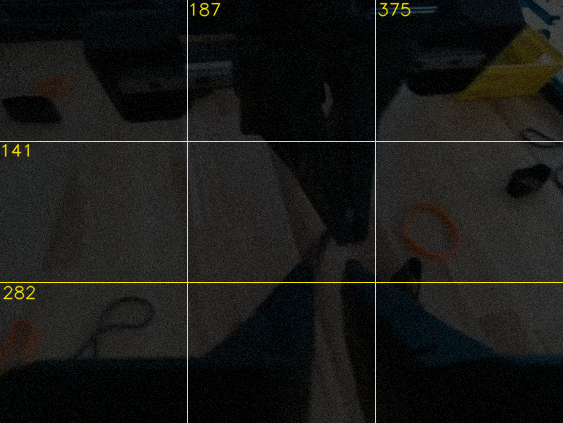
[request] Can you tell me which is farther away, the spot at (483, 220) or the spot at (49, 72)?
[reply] the spot at (49, 72)
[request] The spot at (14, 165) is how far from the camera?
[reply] 379 mm
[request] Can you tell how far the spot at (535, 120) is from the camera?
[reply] 484 mm
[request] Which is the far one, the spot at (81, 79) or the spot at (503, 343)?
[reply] the spot at (81, 79)
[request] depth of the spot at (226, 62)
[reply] 164 mm
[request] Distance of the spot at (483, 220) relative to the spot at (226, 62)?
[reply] 323 mm
